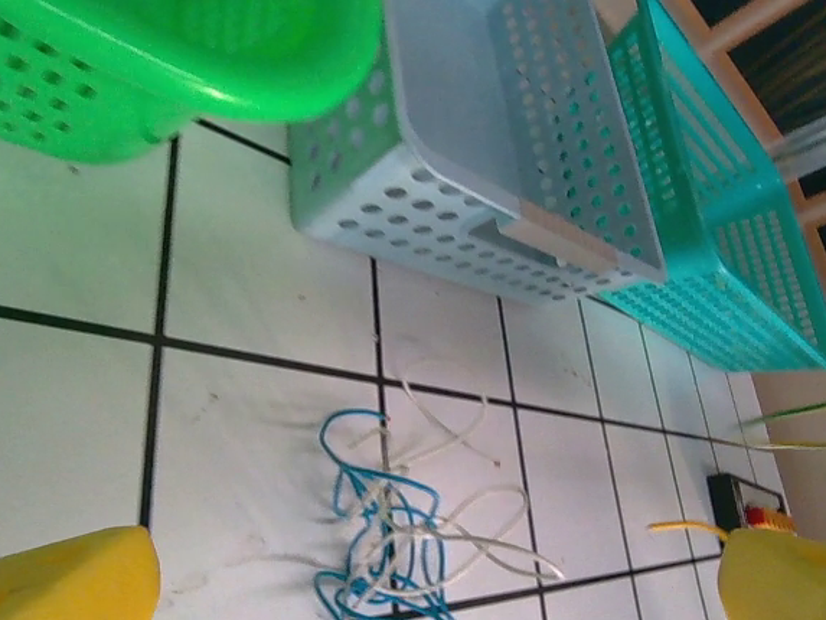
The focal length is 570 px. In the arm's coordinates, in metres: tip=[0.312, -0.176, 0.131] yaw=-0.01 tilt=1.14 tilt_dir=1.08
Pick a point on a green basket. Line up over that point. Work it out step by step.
Green basket: pixel (740, 302)
Where the gripper would land: (147, 594)
Gap right in the picture ~ 0.331 m
Gap up in the picture ~ 0.203 m
Picture right, in the arm's axes = (cos(yaw), sin(yaw)) = (cos(-0.01), sin(-0.01)) = (1.000, -0.010)
Picture up, in the arm's axes = (-sin(yaw), cos(yaw)) = (0.010, 1.000)
Move = gap right * picture right + gap up * picture up = 0.331 * (1.000, -0.010) + 0.203 * (0.010, 1.000) = (0.333, 0.200) m
Goal = tip + move = (0.312, -0.176) + (0.333, 0.200) = (0.645, 0.024) m
Distance to move = sqrt(0.333**2 + 0.200**2) = 0.388 m
Lined up before the move (within 0.02 m)? 0.388 >= 0.02, so no
